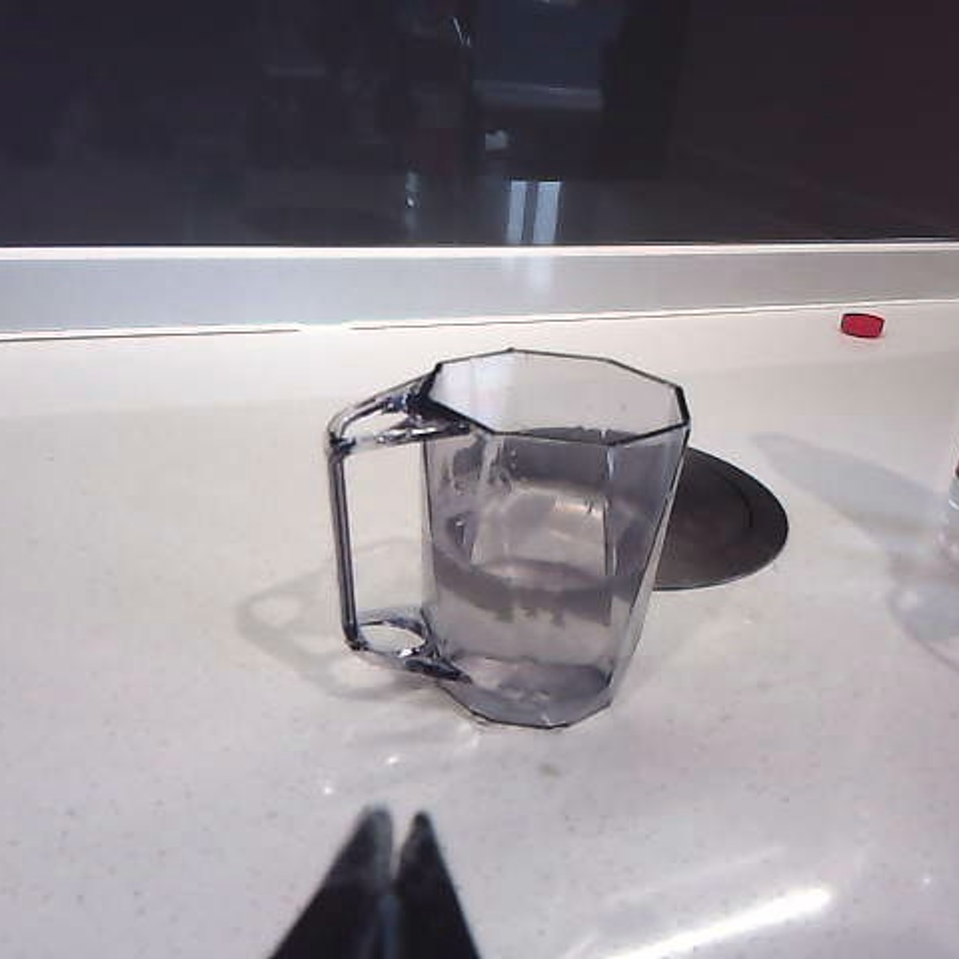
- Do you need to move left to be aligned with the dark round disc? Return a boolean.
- false
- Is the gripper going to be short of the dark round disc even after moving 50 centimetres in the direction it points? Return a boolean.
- false
